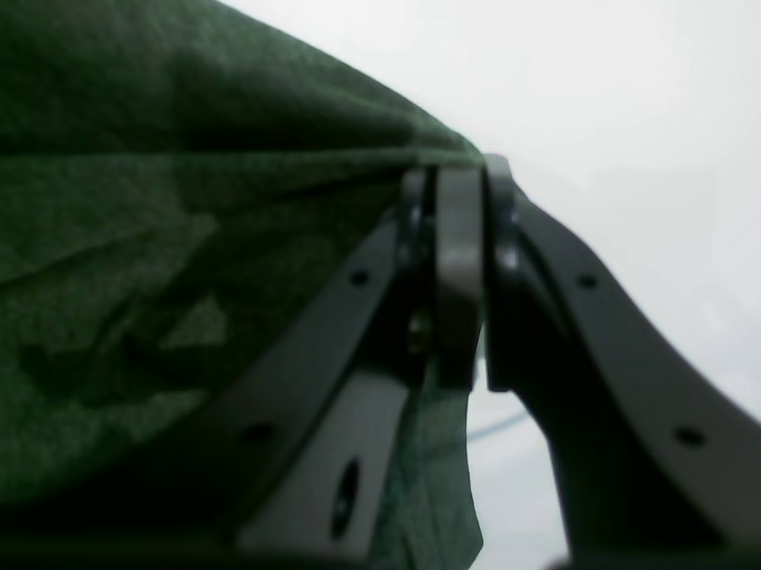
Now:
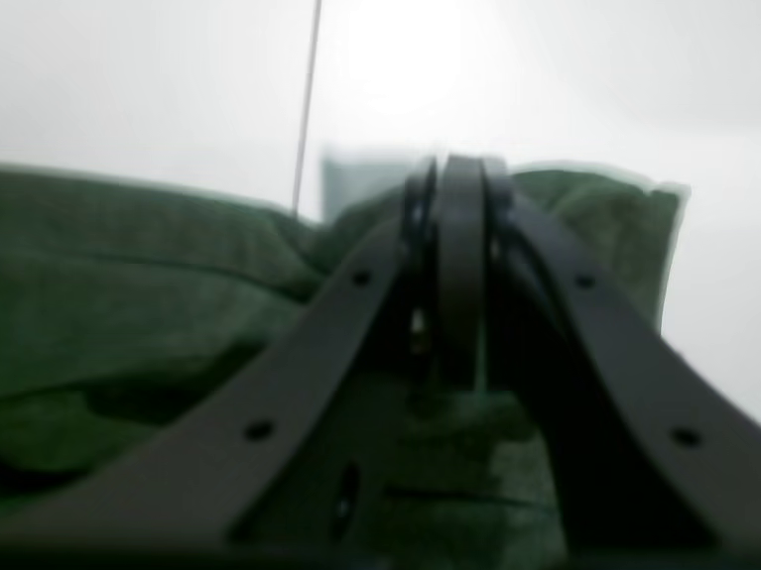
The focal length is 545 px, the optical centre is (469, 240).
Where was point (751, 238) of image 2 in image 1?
[686, 54]
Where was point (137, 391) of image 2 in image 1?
out of view
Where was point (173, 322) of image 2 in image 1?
[2, 91]
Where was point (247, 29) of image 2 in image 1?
out of view
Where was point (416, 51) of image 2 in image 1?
out of view
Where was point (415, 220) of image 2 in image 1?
on the gripper
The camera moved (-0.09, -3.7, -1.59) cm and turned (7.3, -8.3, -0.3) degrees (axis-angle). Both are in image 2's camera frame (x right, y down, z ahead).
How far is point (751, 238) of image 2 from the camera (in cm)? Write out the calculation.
In image 1: (686, 54)
Lens distortion: small
Without the rotation = (686, 54) rotated by (-7.3, 8.3, 0.3) degrees = (775, 120)
Disparity in y = 120 − 238 = -118 px
Pixels from centre = 120 − 240 = -120 px
Depth = (focal length × move down − pixels from centre × move ahead) / disparity = (545 × (-3.7) − (-120) × (-1.59)) / (-118) = (-2016.5 − 190.8) / (-118) = -2207.3 / (-118) = 18.7 cm
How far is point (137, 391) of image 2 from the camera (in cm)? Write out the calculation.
In image 1: out of view, so can't triangulate
Depth by eye ≈ 14.2 cm
